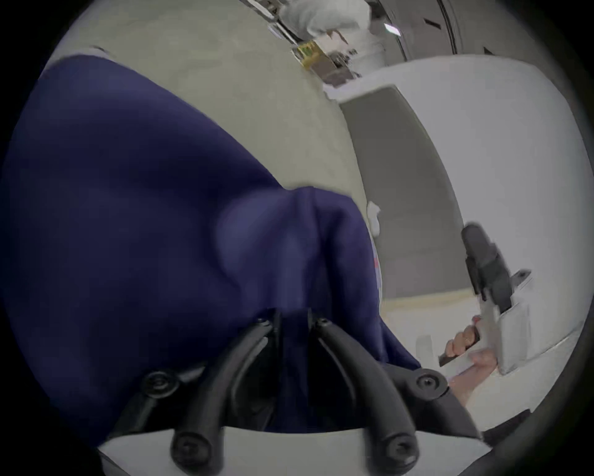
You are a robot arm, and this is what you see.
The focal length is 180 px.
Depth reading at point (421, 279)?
52.8 centimeters
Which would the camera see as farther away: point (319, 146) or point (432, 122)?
point (432, 122)
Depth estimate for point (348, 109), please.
81.8 centimeters
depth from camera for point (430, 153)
54.5 centimeters
